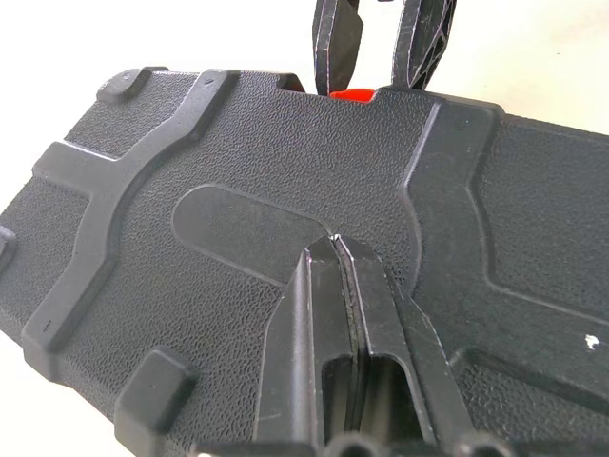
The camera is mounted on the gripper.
Q1. Tell me: the spot at (378, 96) or the spot at (581, 408), which is nearer the camera?
A1. spot at (581, 408)

Q2. Looking from the camera, how much further away is the spot at (251, 131) than the spot at (584, 172) in cm?
A2. 3.4

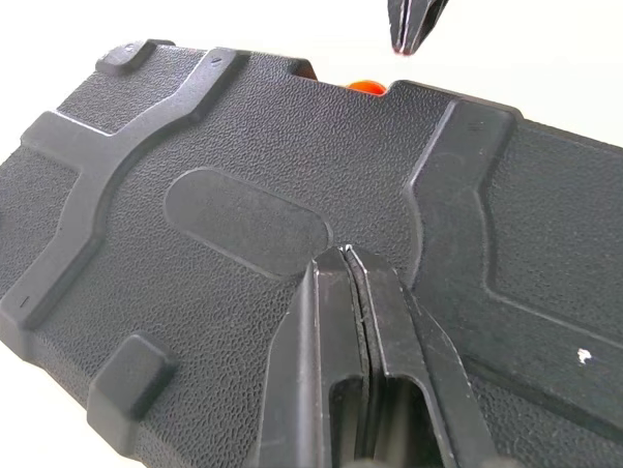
Q3. Tell me: the spot at (16, 202) or the spot at (439, 232), which is nearer the camera?
A3. spot at (439, 232)

Q4. Looking from the camera, how much further away is the spot at (144, 42) than the spot at (100, 275) in cm?
A4. 5.1

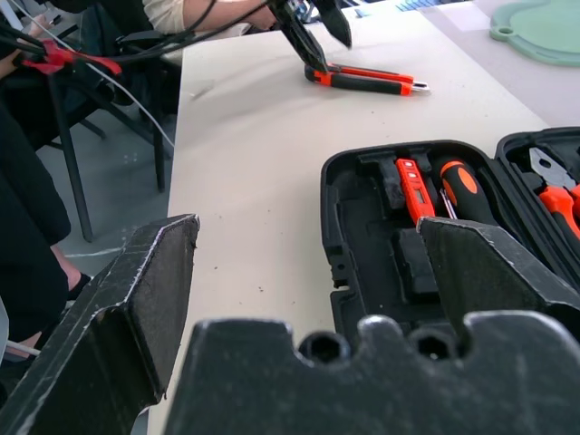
Q5. Tell me: the spot at (194, 183) or the spot at (405, 286), which is nearer the camera?
A5. spot at (405, 286)

Q6. Looking from the camera, how much further away is the spot at (273, 154) than the spot at (258, 382) in cm?
A6. 32.6

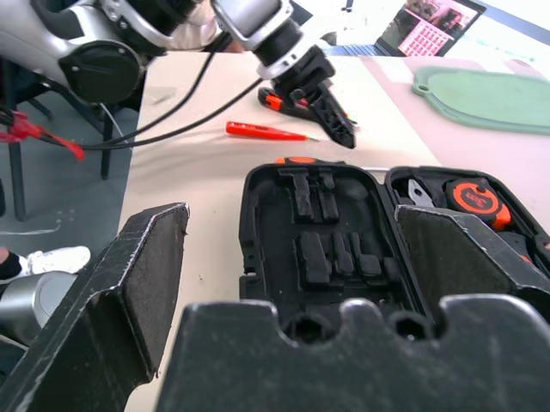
Q7. Tell me: the spot at (362, 108) or the spot at (289, 87), which is nearer the camera?
A7. spot at (289, 87)

Q8. Looking from the camera, how much further away is the spot at (404, 118) than the spot at (142, 318) in cm?
A8. 46.3

